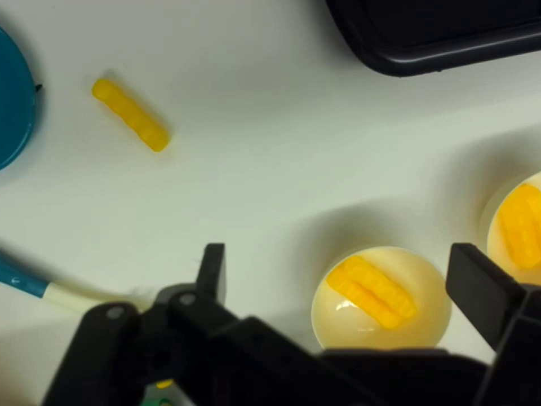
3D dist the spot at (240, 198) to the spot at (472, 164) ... 14.5cm.
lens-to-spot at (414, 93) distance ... 24.8cm.
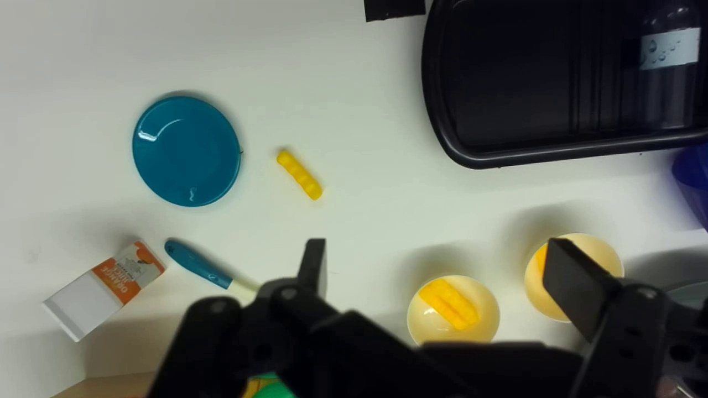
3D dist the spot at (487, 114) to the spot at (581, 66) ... 8.4cm.
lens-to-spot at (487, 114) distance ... 34.6cm.
